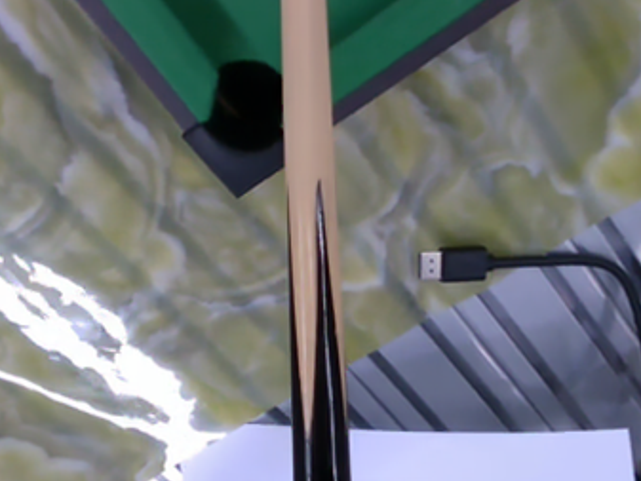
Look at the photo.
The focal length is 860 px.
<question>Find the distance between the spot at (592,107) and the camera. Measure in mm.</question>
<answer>Maybe 453 millimetres.</answer>
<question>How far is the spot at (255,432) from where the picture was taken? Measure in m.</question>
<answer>0.568 metres, roughly.</answer>
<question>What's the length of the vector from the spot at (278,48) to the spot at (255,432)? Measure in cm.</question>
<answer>I'd say 28.3 centimetres.</answer>
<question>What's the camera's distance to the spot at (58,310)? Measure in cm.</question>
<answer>Its depth is about 52.0 centimetres.</answer>
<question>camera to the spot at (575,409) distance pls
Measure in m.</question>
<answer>About 0.560 metres from the camera.</answer>
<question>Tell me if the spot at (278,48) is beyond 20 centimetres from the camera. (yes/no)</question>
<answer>yes</answer>
